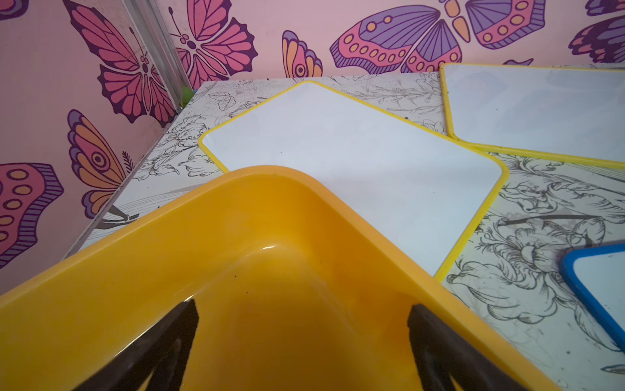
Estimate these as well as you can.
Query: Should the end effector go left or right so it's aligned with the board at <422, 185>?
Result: right
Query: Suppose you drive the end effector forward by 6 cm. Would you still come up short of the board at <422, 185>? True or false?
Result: true
